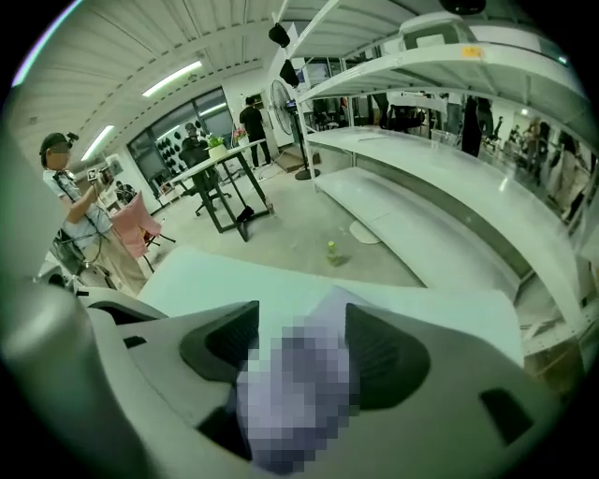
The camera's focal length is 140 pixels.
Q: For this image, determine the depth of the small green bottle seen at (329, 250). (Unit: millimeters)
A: The camera is 816 mm from the small green bottle seen at (329, 250).
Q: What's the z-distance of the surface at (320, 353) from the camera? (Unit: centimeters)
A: 10.3 cm from the camera.
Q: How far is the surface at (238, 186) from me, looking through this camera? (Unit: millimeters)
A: It's about 2573 mm away.
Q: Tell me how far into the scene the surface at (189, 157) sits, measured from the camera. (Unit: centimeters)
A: I'd estimate 146.6 cm.
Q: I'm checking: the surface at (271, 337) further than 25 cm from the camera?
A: no
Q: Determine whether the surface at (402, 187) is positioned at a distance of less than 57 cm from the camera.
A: no
